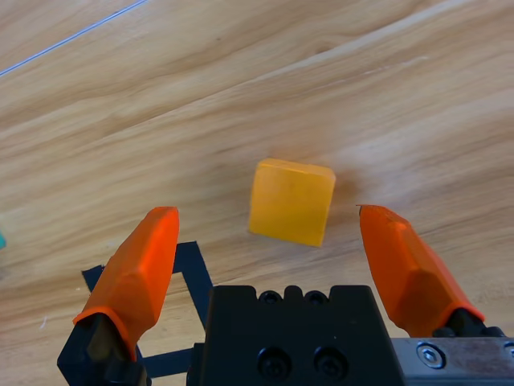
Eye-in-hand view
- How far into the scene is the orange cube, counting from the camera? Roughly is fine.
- 161 millimetres
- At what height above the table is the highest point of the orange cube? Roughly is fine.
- 40 millimetres
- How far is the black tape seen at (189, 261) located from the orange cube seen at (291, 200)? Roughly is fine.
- 102 millimetres
